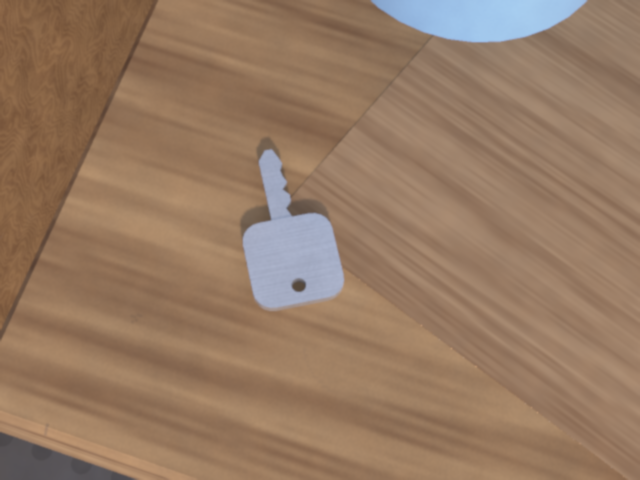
[INFO] d(the spot at pixel (590, 10), the key at (290, 249)): 121 millimetres
[INFO] the spot at pixel (5, 386) distance from lens: 282 millimetres
[INFO] farther target (the spot at pixel (333, 289), the spot at pixel (87, 17)): The spot at pixel (87, 17)
[INFO] the spot at pixel (333, 289) ↔ the spot at pixel (327, 223) distance: 19 millimetres
[INFO] the spot at pixel (327, 223) depth from viewpoint: 298 millimetres
[INFO] the key at (290, 249) depth: 295 millimetres
